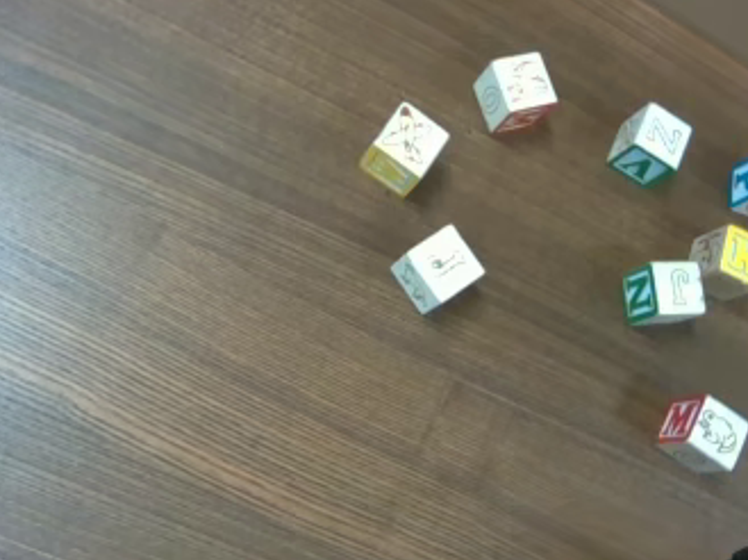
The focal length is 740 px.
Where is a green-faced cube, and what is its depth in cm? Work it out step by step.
Pixel: (653, 135)
Endpoints: (630, 178), (670, 112)
Size in the image = √((670 − 630)² + (178 − 112)²) = 77 px
True size ≈ 4.1 cm
Distance = focal length × true size / size in the image = 740 × 4.1 / 77 = 39.4 cm
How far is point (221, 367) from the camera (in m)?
0.35
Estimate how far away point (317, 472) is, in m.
0.35
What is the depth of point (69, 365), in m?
0.33
